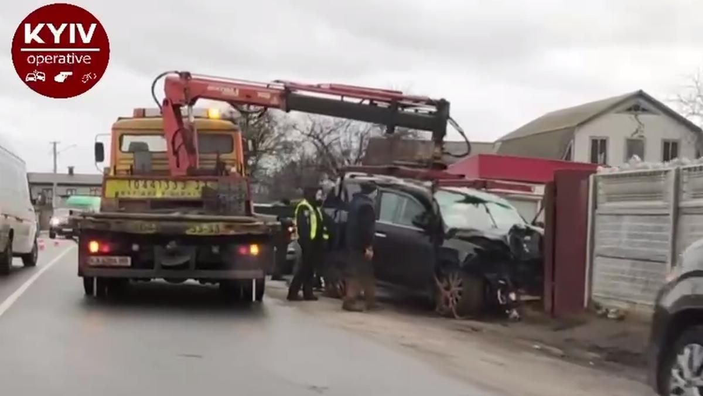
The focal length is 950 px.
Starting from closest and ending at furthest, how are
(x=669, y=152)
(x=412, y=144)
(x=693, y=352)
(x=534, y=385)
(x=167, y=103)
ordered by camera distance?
(x=693, y=352) < (x=534, y=385) < (x=167, y=103) < (x=412, y=144) < (x=669, y=152)

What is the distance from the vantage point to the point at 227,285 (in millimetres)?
13938

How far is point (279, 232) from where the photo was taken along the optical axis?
42.0ft

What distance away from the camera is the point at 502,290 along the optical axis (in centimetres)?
1248

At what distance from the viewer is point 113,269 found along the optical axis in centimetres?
1205

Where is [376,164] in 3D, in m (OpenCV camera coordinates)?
(0.49, -0.65, 18.77)

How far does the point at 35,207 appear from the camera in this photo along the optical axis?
21500mm

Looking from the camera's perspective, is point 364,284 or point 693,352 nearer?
point 693,352

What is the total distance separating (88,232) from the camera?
1193cm

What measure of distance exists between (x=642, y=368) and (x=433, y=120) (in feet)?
22.9

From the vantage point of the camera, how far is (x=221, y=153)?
1496 cm

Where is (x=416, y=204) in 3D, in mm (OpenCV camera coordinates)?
(925, 87, 13516)

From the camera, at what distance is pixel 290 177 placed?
205 feet

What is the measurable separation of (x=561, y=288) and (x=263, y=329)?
418 cm

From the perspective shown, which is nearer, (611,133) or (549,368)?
(549,368)

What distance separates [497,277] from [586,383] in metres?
4.20

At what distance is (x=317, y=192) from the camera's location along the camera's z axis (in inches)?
573

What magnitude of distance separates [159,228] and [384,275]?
354 centimetres

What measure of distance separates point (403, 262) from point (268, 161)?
52092 mm

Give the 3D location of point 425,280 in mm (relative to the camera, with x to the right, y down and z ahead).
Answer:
(1013, 1134, 13055)

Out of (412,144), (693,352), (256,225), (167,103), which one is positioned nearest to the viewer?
(693,352)

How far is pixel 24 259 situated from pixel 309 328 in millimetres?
11855

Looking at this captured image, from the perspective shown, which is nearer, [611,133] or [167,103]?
[167,103]
